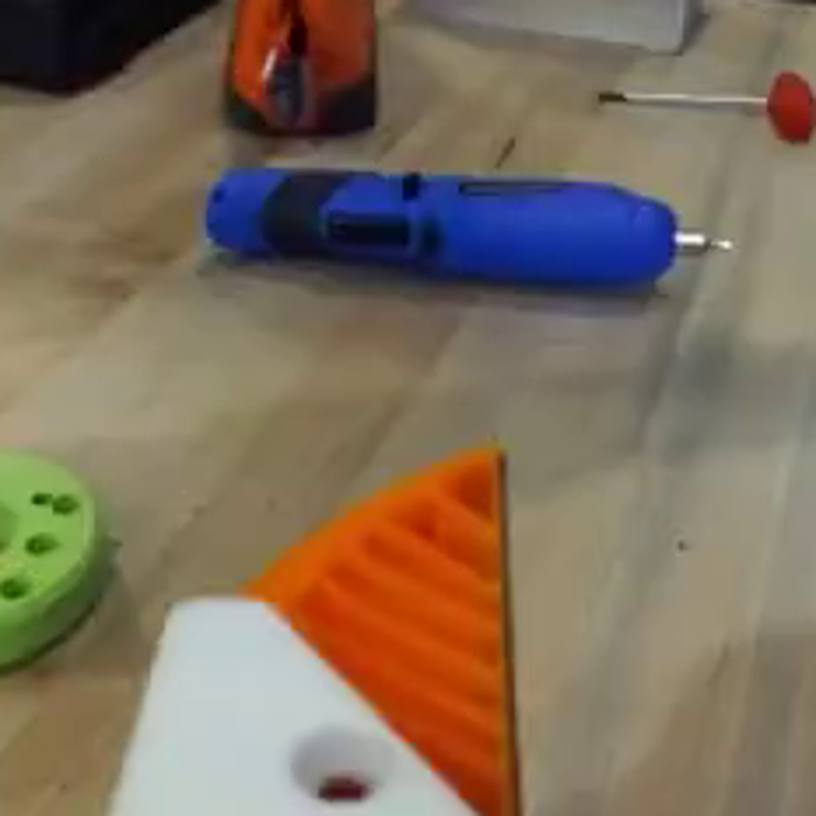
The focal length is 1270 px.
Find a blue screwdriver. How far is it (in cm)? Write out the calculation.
Pixel: (457, 225)
Edges: (207, 210), (724, 244)
Size in the image = sqrt((724 - 207)^2 + (244 - 210)^2) = 518 px
Physical size ≈ 24.1 cm
Distance from the camera = focal length * physical size / size in the image = 1270 * 24.1 / 518 = 59.1 cm
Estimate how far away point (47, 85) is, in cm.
70.2
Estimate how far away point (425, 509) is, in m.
0.174
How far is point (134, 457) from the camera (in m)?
0.455
